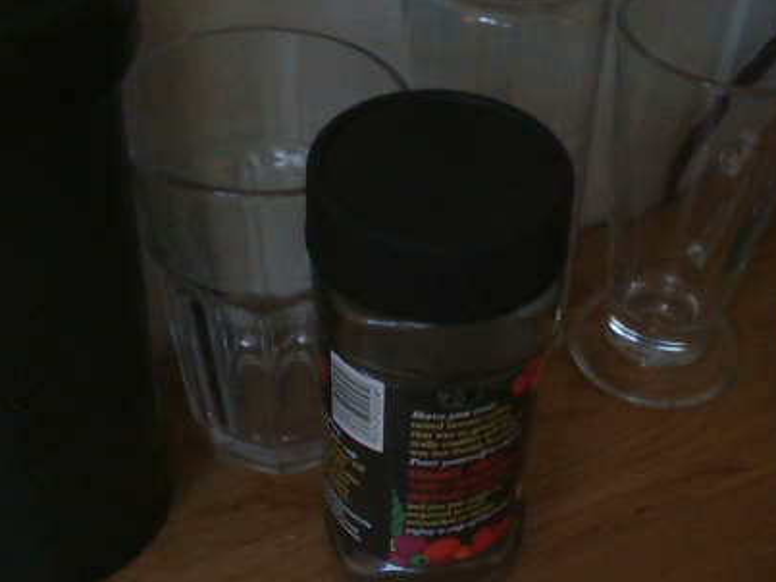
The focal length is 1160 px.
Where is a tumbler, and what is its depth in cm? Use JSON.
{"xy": [253, 255], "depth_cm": 34.4}
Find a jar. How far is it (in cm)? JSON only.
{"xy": [418, 438], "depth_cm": 31.6}
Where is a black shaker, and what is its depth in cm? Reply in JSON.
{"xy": [22, 236], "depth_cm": 27.6}
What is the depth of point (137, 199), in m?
0.340
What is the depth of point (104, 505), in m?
0.367
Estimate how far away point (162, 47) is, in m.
0.350
